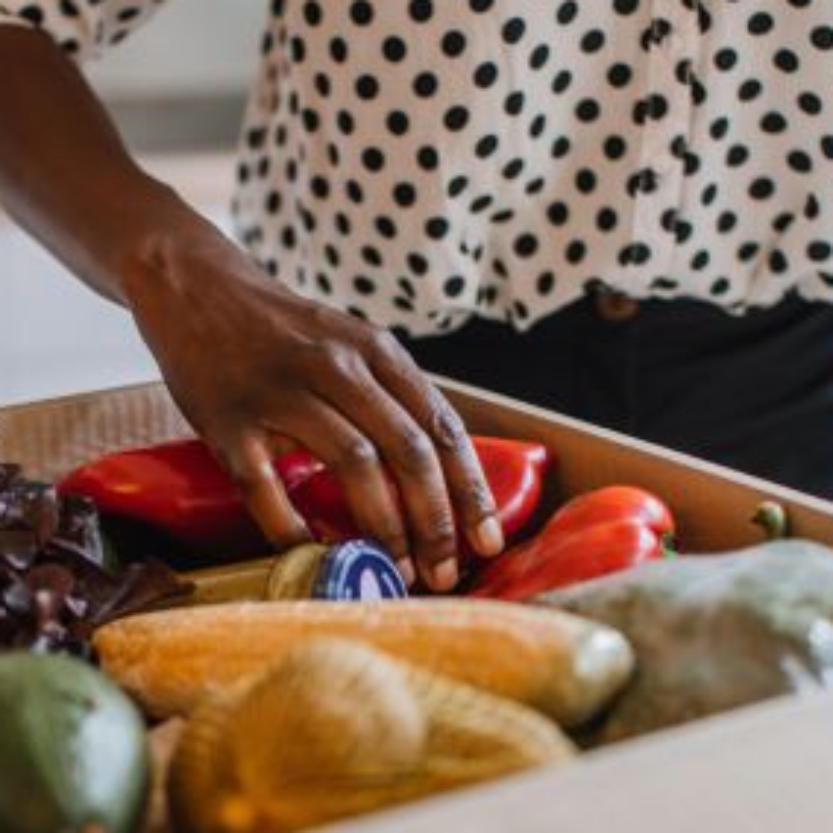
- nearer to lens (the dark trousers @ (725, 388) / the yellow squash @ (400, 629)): yellow squash
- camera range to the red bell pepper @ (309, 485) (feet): 4
